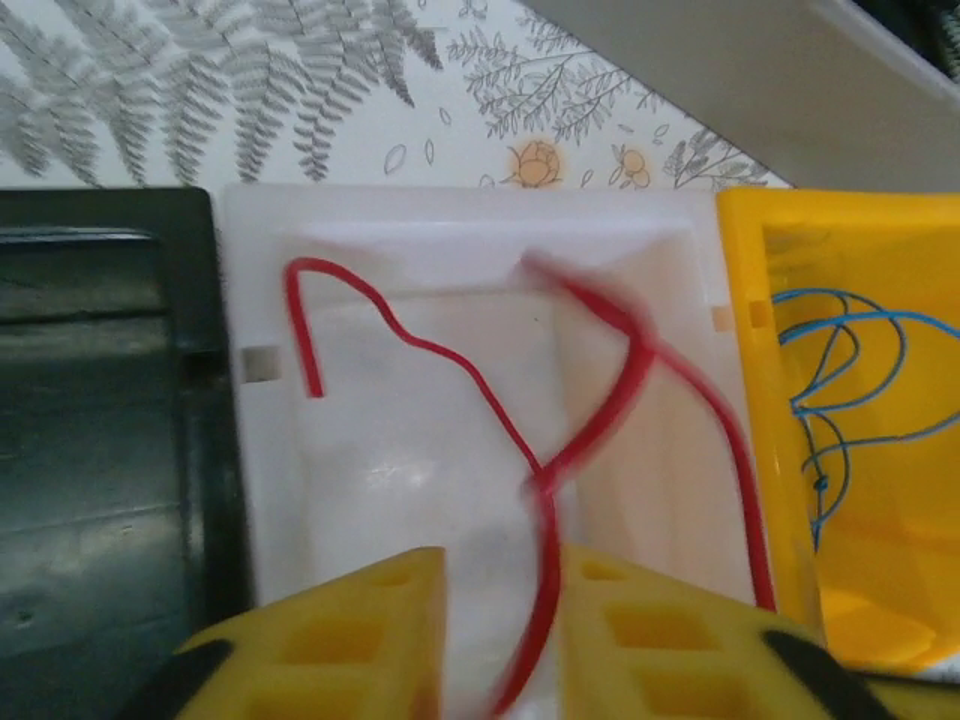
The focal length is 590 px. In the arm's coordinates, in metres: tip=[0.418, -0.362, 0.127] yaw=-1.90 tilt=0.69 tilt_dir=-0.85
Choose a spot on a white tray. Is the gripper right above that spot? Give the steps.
White tray: pixel (270, 453)
Going straight down, the gripper lands at: (372, 508)
Gap right in the picture ≈ -0.034 m
Gap up in the picture ≈ 0.019 m
Picture right, in the arm's axes = (cos(yaw), sin(yaw)) = (cos(-1.90), sin(-1.90)) = (-0.323, -0.946)
Picture up, in the arm's axes = (-sin(yaw), cos(yaw)) = (0.946, -0.323)
Move = gap right · picture right + gap up · picture up = -0.034 · (-0.323, -0.946) + 0.019 · (0.946, -0.323) = (0.029, 0.026) m
Target = tip + move = (0.418, -0.362) + (0.029, 0.026) = (0.447, -0.336) m
Length of the move = √(0.029² + 0.026²) = 0.039 m
Lined up (within 0.02 m)? 0.039 ≥ 0.02, so no
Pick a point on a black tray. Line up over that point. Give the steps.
Black tray: pixel (105, 422)
Going straight down, the gripper lands at: (372, 508)
Gap right in the picture ≈ -0.061 m
Gap up in the picture ≈ 0.025 m
Picture right, in the arm's axes = (cos(yaw), sin(yaw)) = (cos(-1.90), sin(-1.90)) = (-0.323, -0.946)
Picture up, in the arm's axes = (-sin(yaw), cos(yaw)) = (0.946, -0.323)
Move = gap right · picture right + gap up · picture up = -0.061 · (-0.323, -0.946) + 0.025 · (0.946, -0.323) = (0.043, 0.050) m
Target = tip + move = (0.418, -0.362) + (0.043, 0.050) = (0.461, -0.312) m
Length of the move = √(0.043² + 0.050²) = 0.066 m
Lined up before moving (within 0.02 m)? 0.066 ≥ 0.02, so no
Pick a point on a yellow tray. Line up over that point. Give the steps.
Yellow tray: pixel (735, 270)
Going straight down, the gripper lands at: (372, 508)
Gap right in the picture ≈ 0.079 m
Gap up in the picture ≈ 0.064 m
Picture right, in the arm's axes = (cos(yaw), sin(yaw)) = (cos(-1.90), sin(-1.90)) = (-0.323, -0.946)
Picture up, in the arm's axes = (-sin(yaw), cos(yaw)) = (0.946, -0.323)
Move = gap right · picture right + gap up · picture up = 0.079 · (-0.323, -0.946) + 0.064 · (0.946, -0.323) = (0.035, -0.095) m
Target = tip + move = (0.418, -0.362) + (0.035, -0.095) = (0.453, -0.457) m
Length of the move = √(0.035² + (-0.095)²) = 0.101 m
Lined up before moving (within 0.02 m)? 0.101 ≥ 0.02, so no
